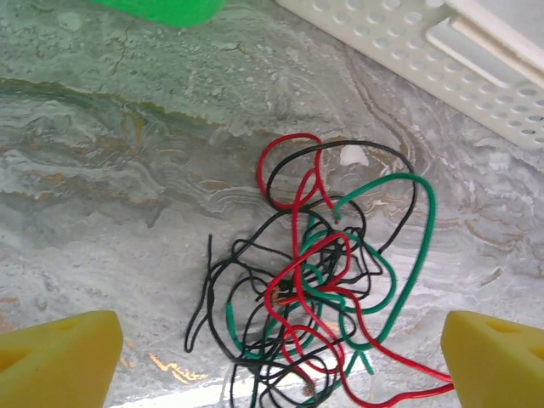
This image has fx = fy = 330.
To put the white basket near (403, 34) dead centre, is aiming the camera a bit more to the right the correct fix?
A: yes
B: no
A
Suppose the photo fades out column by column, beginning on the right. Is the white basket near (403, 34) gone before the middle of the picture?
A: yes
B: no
A
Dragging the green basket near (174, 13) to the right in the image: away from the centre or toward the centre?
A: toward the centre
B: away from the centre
A
